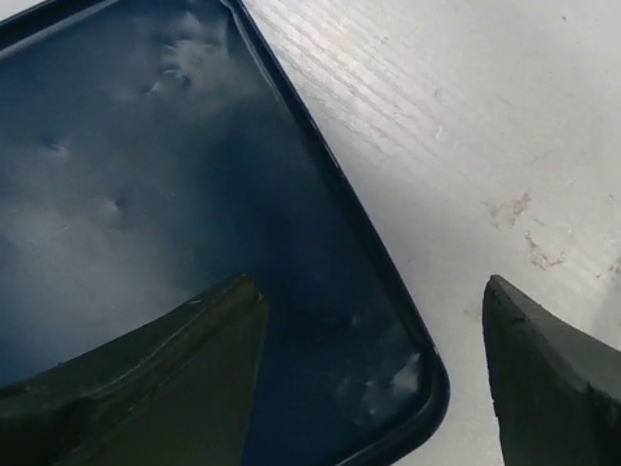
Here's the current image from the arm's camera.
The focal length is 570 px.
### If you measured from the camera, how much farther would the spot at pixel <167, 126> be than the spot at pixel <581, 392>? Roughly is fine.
0.12 m

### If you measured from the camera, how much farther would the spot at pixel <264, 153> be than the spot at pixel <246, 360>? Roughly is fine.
0.05 m

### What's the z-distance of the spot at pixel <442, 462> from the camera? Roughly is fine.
0.22 m

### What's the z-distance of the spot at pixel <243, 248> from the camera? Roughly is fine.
0.20 m

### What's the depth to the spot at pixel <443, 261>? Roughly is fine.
0.20 m

